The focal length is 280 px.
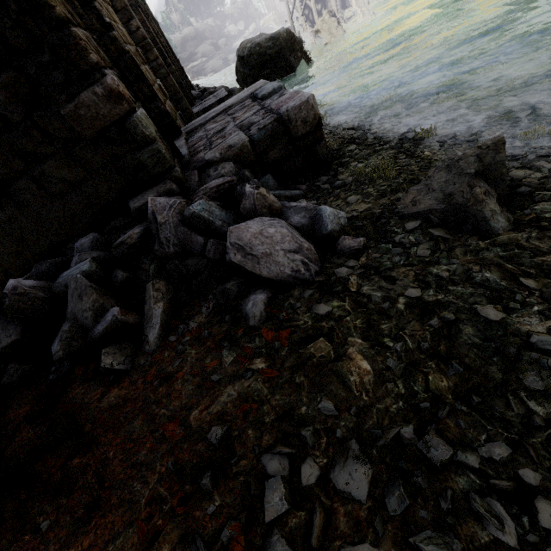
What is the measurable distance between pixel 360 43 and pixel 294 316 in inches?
926

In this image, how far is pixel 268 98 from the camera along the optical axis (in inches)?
209

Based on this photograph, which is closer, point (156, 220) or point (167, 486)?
point (167, 486)

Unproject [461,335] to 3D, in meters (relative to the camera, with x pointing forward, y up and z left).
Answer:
(1.80, -0.39, -1.22)

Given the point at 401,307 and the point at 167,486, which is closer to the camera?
the point at 167,486

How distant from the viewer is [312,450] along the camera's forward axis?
148 cm

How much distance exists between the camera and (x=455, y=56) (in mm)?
8641

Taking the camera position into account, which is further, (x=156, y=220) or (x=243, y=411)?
(x=156, y=220)

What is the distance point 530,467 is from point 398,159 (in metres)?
4.27

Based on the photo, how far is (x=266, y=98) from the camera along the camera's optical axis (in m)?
5.35

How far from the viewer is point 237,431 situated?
5.44 feet

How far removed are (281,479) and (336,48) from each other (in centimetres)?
2680

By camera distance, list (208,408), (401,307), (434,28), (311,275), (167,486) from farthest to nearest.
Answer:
(434,28) → (311,275) → (401,307) → (208,408) → (167,486)

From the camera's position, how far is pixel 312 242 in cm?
297

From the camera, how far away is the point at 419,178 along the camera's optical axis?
3.72 m

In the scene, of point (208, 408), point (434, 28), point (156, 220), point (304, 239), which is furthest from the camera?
point (434, 28)

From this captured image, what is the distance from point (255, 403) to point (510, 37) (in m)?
12.5

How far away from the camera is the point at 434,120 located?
543 cm

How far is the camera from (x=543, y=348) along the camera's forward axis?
1.60m

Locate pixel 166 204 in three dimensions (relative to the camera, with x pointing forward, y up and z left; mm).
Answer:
(3256, 839, 1287)

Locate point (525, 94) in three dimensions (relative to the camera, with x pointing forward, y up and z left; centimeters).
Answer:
(514, 338, -466)

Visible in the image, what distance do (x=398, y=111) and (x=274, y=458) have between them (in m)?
7.60

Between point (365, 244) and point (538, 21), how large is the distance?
11085 mm
